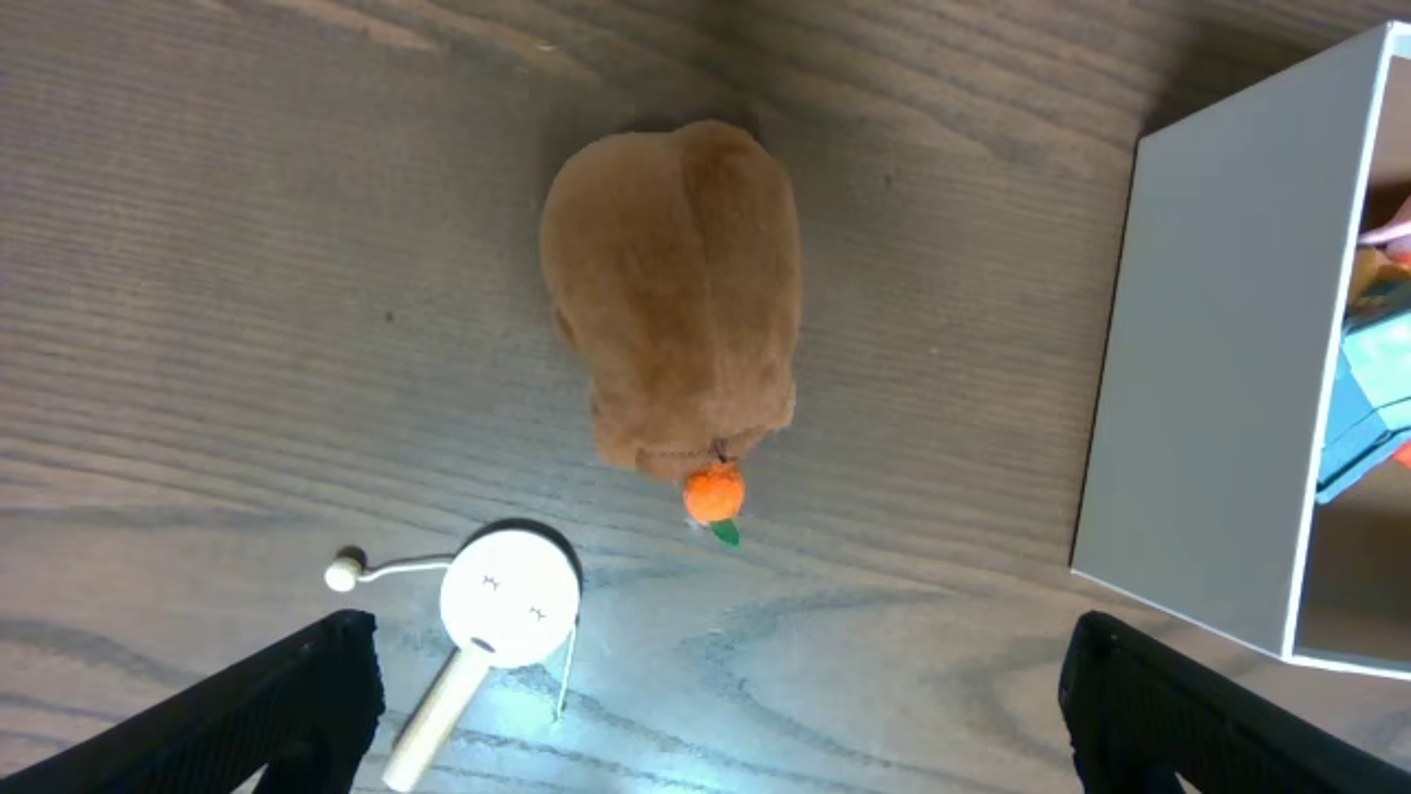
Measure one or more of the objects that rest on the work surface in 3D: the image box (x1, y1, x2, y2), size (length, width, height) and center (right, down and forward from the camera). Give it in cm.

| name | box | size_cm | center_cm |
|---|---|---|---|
| brown plush toy | [540, 121, 800, 523] | [11.8, 7.5, 8.7] | [-1.1, -2.1, 23.9] |

